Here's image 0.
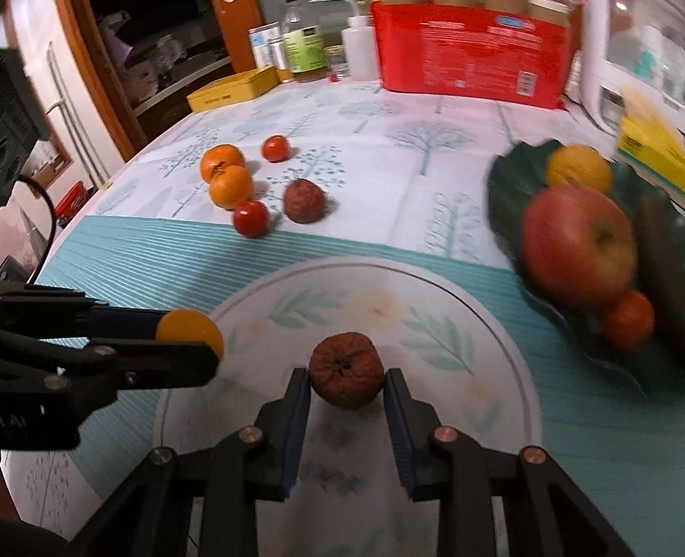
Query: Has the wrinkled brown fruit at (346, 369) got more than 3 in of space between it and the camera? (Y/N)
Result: Y
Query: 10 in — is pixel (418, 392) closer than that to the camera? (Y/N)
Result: Y
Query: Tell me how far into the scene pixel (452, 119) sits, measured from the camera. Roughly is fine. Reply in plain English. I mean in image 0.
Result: 12 in, roughly.
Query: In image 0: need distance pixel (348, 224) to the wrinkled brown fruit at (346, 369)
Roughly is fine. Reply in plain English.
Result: Close to 5 in.
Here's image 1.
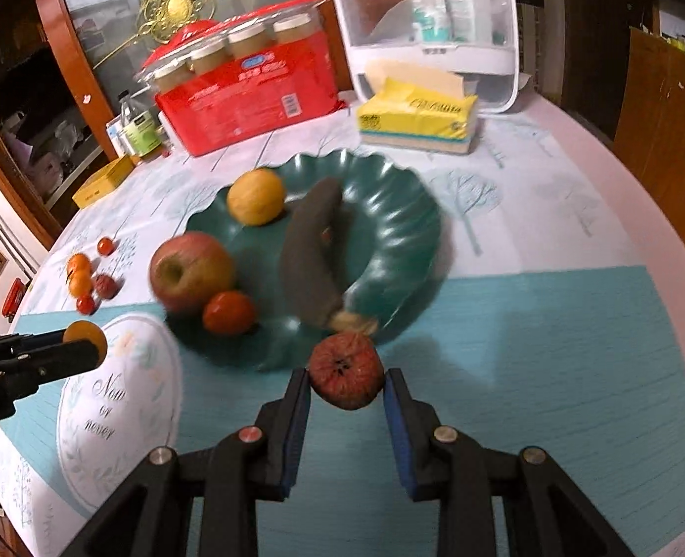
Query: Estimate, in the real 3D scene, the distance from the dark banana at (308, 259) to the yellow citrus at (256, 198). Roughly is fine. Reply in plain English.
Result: I'd say 4 in.
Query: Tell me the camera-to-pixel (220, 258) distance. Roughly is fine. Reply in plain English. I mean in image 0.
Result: Estimated at 8 in.
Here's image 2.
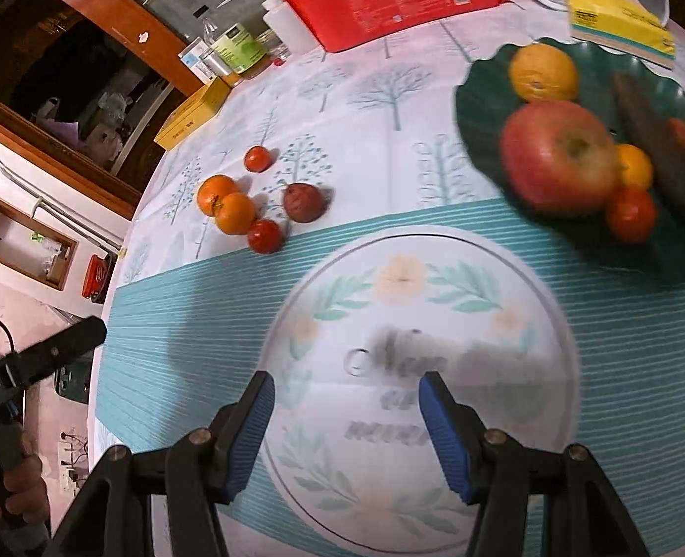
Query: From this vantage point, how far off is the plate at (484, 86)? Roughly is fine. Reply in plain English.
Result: Estimated at 7 in.
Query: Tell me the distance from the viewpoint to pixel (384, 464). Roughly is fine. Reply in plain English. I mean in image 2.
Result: Roughly 6 in.
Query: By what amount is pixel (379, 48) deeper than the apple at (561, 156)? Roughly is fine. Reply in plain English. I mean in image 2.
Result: 9 in behind.
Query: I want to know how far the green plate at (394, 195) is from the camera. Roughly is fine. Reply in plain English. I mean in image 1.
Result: Depth: 10 in.
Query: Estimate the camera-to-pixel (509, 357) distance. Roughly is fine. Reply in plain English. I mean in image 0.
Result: About 5 in.
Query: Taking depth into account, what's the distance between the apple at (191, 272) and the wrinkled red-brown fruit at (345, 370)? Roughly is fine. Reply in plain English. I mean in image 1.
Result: I get 5 in.
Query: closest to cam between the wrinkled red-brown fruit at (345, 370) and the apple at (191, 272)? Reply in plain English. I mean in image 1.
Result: The wrinkled red-brown fruit, by the look of it.
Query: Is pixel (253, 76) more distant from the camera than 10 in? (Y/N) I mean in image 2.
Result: Y
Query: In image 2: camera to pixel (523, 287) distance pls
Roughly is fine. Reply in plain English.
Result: Close to 6 in.
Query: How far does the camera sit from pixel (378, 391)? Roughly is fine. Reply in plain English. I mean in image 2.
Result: It's 6 in away.
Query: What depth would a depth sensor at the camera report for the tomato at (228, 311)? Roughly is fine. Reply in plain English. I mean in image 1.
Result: 7 in, roughly.
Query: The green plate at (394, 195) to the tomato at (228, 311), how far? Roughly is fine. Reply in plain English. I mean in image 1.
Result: About 7 in, straight-line.
